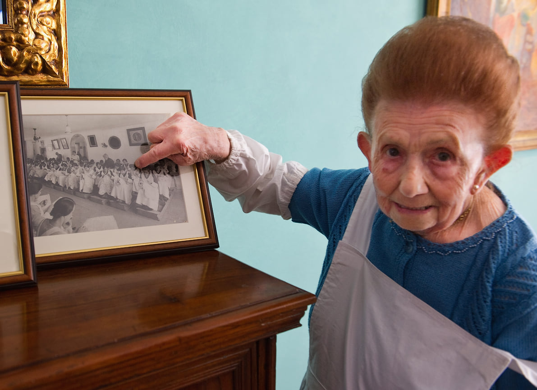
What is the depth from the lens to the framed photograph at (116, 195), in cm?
71.9
